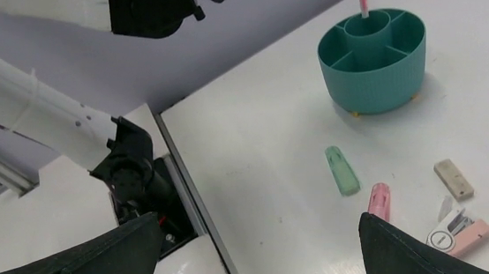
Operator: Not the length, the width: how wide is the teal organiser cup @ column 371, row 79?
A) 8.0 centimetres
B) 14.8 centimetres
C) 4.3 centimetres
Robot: B
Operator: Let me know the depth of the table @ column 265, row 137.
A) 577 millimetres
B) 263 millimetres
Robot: A
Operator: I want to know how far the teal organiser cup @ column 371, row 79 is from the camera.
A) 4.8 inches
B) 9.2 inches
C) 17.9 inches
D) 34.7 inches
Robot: C
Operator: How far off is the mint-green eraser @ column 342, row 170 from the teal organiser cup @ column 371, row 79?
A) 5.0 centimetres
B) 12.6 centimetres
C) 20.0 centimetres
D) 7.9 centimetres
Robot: B
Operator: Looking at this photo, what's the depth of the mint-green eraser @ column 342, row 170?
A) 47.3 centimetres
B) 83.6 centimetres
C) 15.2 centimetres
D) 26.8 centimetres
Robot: A
